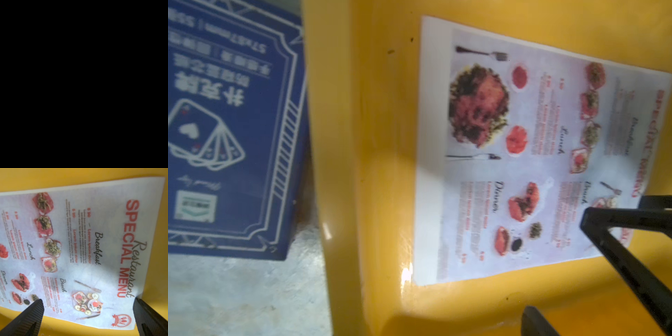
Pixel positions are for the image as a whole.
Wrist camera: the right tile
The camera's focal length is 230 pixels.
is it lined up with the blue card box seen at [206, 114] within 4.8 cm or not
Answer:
no
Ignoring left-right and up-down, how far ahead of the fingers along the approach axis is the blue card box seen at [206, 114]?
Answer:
2.0 cm
